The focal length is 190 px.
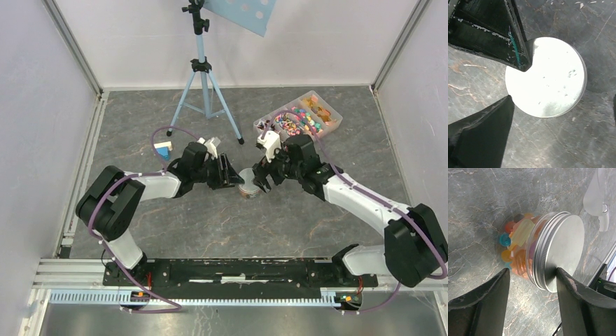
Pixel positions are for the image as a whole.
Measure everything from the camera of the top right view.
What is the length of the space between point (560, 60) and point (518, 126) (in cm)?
12.1

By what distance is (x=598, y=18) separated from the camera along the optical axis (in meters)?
0.250

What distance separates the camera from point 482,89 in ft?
0.914

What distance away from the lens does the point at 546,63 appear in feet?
0.631

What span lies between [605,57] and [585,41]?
35 mm

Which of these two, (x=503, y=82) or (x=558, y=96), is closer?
(x=558, y=96)

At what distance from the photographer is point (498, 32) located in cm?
16.6

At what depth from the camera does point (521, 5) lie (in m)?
0.273

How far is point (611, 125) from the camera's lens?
9.43 inches

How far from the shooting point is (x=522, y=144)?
0.263m

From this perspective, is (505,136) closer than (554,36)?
Yes

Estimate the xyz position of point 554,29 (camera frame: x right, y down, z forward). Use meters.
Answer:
(0.032, -0.077, 0.262)

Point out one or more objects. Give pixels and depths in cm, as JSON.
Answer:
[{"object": "metal lid", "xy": [549, 82], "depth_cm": 19.1}]

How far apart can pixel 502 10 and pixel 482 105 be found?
15.6 centimetres

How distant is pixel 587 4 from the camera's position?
25.4cm

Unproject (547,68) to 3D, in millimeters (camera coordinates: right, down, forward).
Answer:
(16, -16, 192)

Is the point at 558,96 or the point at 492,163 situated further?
the point at 558,96

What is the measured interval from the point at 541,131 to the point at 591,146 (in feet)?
0.226
